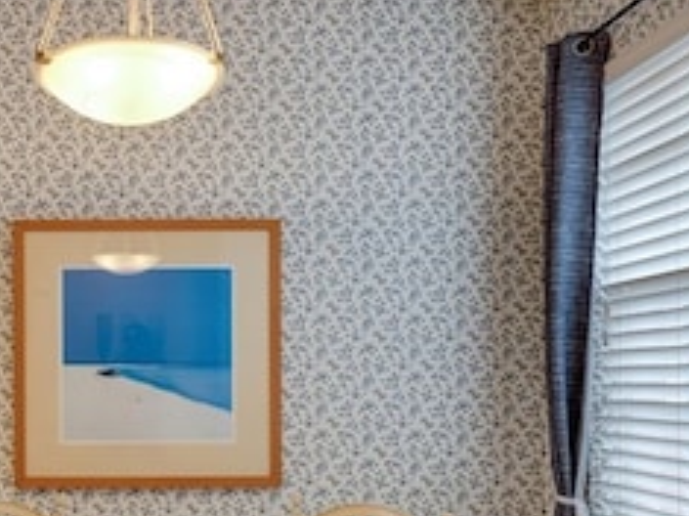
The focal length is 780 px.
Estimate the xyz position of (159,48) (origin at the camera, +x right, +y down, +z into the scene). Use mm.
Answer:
(-370, -406, 1570)

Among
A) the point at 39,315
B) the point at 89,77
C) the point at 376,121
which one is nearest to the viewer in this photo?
the point at 89,77

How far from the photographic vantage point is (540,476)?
309 cm

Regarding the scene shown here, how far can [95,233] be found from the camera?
2.77 meters

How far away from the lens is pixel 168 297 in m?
2.81

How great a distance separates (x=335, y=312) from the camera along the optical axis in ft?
9.85

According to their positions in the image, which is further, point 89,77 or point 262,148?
point 262,148

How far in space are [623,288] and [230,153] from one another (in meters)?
1.38

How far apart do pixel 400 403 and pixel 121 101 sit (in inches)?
68.6

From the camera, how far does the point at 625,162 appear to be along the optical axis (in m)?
2.91

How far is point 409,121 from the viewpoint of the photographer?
3186mm

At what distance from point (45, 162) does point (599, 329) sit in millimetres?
1999

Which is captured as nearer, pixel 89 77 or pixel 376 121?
pixel 89 77

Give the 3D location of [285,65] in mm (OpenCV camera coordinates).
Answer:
(-253, -694, 3098)

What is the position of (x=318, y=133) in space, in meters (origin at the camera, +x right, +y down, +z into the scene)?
(-0.13, -0.45, 3.09)

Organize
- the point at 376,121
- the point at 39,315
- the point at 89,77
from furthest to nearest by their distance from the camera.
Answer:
1. the point at 376,121
2. the point at 39,315
3. the point at 89,77

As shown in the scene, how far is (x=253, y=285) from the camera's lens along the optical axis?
9.52 ft

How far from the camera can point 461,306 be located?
312cm

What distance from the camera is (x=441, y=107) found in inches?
127

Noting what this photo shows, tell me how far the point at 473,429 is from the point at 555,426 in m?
0.32

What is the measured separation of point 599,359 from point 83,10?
86.2 inches

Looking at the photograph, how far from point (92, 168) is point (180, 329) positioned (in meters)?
0.68

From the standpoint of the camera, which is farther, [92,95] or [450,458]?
[450,458]
